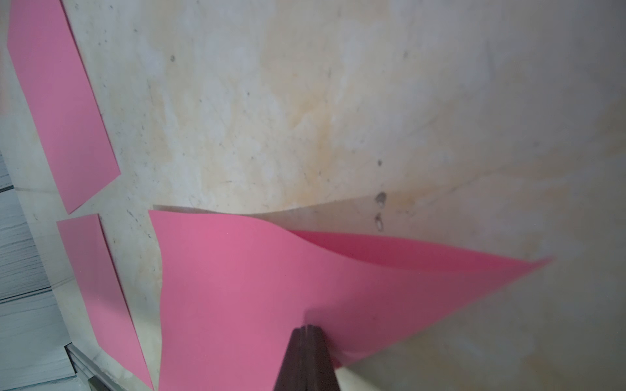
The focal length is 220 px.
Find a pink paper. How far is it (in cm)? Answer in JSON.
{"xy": [81, 230], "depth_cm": 21.9}
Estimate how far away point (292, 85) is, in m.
0.073
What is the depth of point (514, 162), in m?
0.048
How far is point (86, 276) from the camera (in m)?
0.244
